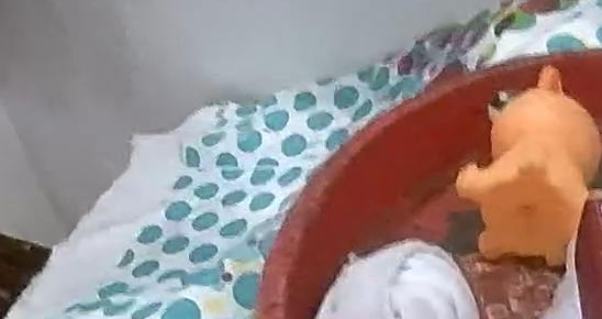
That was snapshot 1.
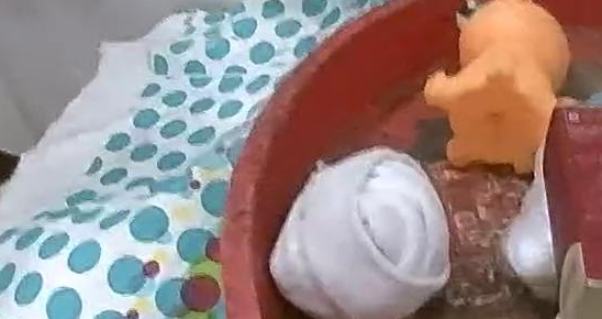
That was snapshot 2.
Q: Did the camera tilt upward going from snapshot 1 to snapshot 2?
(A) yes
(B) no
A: (B) no
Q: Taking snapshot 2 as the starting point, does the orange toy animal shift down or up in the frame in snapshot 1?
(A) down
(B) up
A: (A) down
